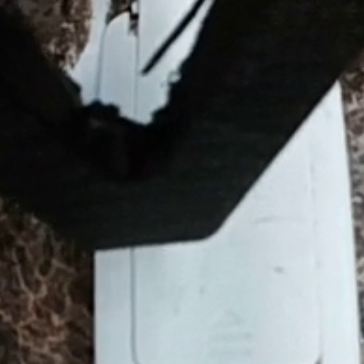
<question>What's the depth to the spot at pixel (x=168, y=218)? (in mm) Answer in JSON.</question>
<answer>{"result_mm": 62}</answer>
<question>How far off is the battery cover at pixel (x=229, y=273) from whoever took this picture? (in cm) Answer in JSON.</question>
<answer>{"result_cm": 8.2}</answer>
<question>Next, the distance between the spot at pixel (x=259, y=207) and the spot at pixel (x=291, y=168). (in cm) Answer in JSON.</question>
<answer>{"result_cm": 0.7}</answer>
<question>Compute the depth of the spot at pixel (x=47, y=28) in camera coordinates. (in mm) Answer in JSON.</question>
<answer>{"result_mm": 120}</answer>
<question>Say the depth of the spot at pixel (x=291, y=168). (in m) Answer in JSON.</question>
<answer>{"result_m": 0.087}</answer>
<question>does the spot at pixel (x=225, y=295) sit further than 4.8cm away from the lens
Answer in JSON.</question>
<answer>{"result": true}</answer>
